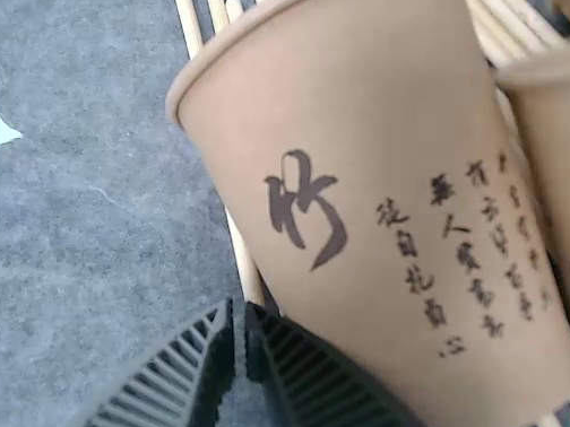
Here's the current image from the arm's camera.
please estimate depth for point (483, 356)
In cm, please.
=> about 9.2 centimetres
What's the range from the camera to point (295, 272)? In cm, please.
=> about 10.0 centimetres
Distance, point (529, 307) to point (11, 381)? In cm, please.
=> about 13.5 centimetres
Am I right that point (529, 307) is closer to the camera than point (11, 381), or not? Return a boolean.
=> true
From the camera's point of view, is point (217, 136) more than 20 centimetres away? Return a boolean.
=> false
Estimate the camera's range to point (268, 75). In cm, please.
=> about 9.4 centimetres
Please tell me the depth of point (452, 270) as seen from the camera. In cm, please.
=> about 9.3 centimetres
